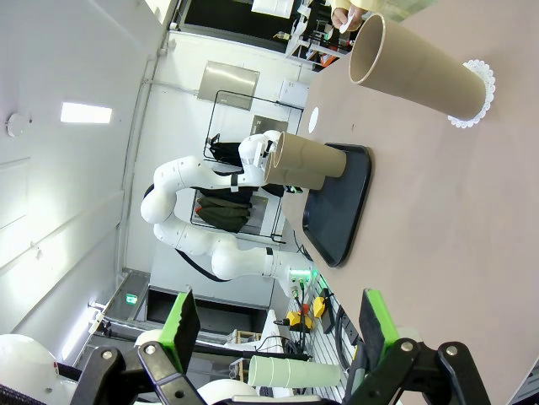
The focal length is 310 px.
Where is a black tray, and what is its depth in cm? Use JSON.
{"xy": [332, 213], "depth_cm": 72.4}
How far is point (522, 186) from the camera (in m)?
0.229
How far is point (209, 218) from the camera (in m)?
4.288
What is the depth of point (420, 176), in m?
0.411
